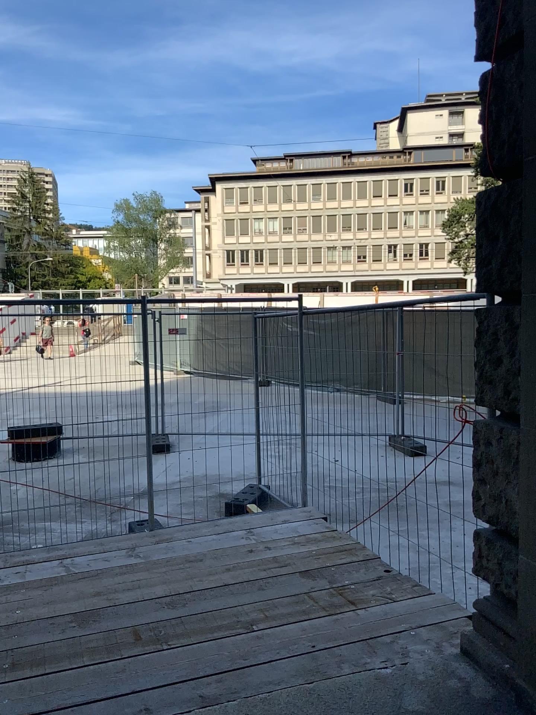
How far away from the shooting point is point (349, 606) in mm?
3264

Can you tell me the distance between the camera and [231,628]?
3.03 meters

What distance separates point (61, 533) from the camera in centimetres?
429

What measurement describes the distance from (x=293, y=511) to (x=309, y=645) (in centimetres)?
211

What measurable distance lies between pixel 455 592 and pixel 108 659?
255 cm

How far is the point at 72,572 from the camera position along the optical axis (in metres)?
3.71

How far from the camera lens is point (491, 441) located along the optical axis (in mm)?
2594

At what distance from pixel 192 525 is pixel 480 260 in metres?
3.08

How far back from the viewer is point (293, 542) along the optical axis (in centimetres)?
416

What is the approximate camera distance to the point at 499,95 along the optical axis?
251 cm

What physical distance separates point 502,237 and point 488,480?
1.05 m

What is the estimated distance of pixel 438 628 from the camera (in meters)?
3.00

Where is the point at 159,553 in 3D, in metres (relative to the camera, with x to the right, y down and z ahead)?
(-0.73, 1.37, 4.00)

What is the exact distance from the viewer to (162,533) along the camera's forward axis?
4395mm

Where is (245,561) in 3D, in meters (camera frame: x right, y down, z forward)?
(-0.14, 1.37, 3.84)

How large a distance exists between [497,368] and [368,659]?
146 centimetres

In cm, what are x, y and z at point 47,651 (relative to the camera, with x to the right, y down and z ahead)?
(-105, 145, 285)
